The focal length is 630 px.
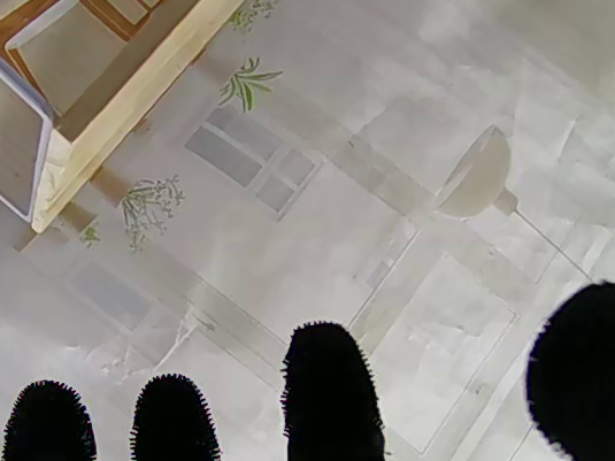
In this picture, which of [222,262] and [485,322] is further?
[485,322]

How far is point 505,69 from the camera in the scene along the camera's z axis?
0.92 m

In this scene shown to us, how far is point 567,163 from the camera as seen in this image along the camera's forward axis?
3.002 feet

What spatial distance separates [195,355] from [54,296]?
0.18 meters

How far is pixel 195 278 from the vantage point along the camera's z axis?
2.387 feet

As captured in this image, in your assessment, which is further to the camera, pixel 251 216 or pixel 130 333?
pixel 251 216

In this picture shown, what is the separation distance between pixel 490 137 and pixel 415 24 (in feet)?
0.58

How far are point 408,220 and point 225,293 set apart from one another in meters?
0.25

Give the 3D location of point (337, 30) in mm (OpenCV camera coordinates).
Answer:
(33, -257, 866)

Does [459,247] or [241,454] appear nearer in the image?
[241,454]

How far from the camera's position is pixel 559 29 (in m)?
0.97

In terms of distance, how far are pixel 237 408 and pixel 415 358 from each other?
0.749 feet

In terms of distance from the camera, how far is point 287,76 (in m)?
0.83

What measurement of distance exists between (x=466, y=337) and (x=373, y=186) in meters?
0.22

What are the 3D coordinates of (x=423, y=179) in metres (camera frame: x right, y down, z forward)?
(0.140, -0.061, 0.839)

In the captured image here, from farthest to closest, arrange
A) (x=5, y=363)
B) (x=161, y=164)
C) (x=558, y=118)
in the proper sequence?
(x=558, y=118), (x=161, y=164), (x=5, y=363)

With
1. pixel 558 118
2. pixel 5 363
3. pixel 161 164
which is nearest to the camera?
pixel 5 363

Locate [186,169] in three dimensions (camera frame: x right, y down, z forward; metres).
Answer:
(-0.149, -0.074, 0.767)

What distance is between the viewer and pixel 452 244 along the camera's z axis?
832 millimetres

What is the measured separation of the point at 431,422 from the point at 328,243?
0.25m

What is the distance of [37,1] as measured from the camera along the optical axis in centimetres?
76.8

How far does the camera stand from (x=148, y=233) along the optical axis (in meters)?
0.73

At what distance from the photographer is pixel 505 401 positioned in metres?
0.82
